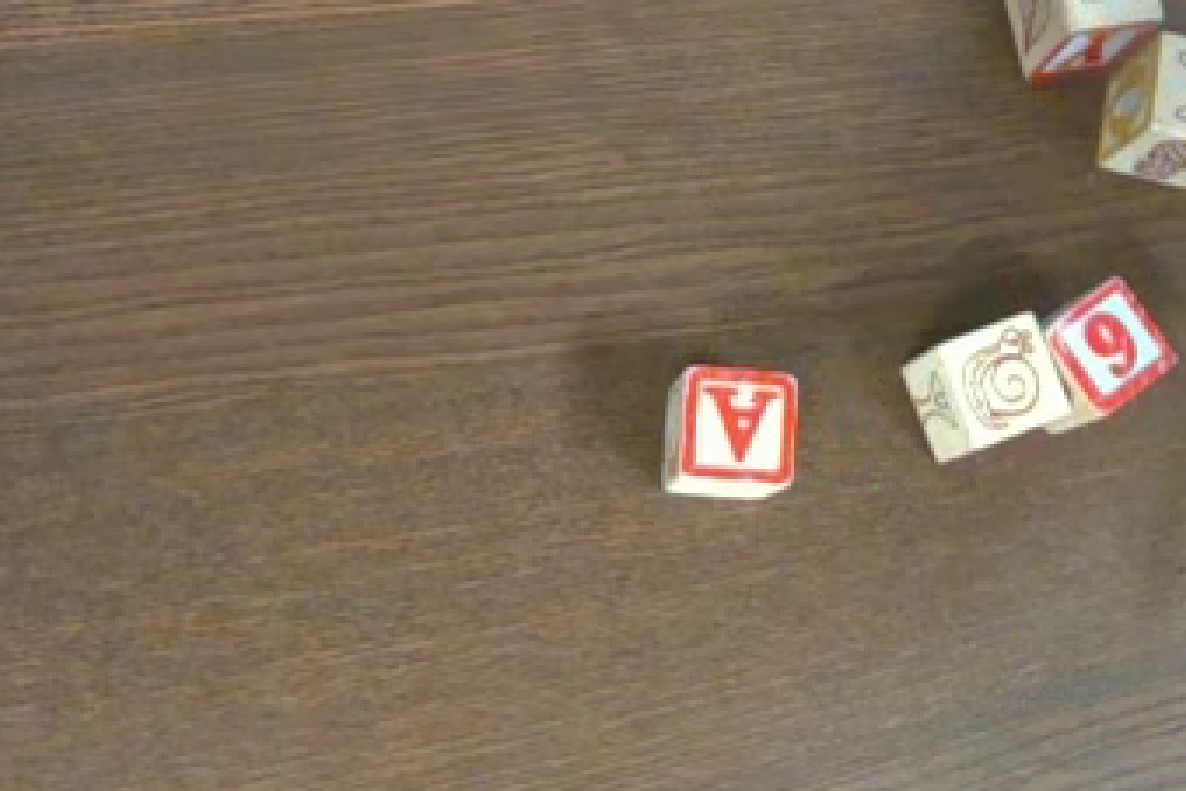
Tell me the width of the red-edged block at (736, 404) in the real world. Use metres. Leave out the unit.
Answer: 0.034
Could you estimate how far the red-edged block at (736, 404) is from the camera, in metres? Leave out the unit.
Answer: 0.295
